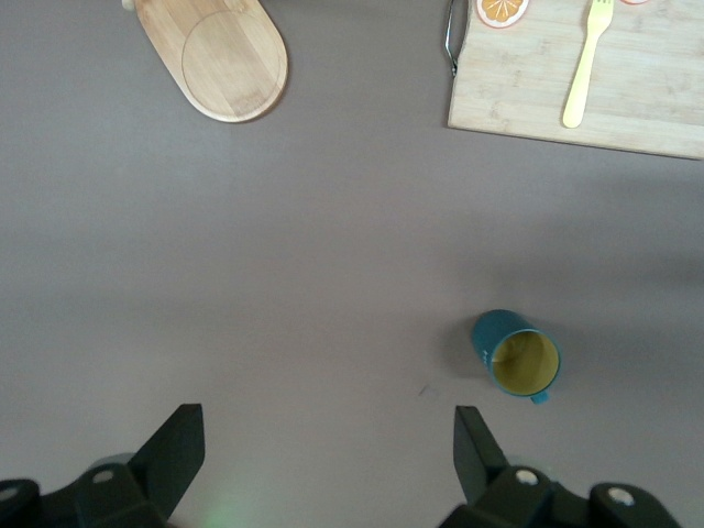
Q1. Find the real distance, not the image one, between pixel (641, 503) and pixel (681, 119). Reply in plain English.
A1. About 58.3 cm, straight-line.

Q2. Can you tell how far pixel (641, 503) is from the camera? Reply in plain English.
A2. 9.3 cm, roughly.

Q3. If I'm looking through this camera, how far away is pixel (155, 167)? Reply in plain English.
A3. That's 54.5 cm.

Q4. For the log: distance between pixel (371, 105) and pixel (652, 223)? Reply in plain English.
A4. 39.4 cm

Q5. Work out how far pixel (371, 105) is from the camera's viewpoint. Reply in plain English.
A5. About 52.8 cm.

Q6. how far between pixel (76, 102) and pixel (155, 167)
Reply in plain English.
A6. That's roughly 12.4 cm.

Q7. How far does the camera sit from pixel (375, 348)? Reply in plain English.
A7. Depth: 58.3 cm.

Q8. From this vantage point, how far off is pixel (681, 119)? Reply in plain English.
A8. About 51.2 cm.

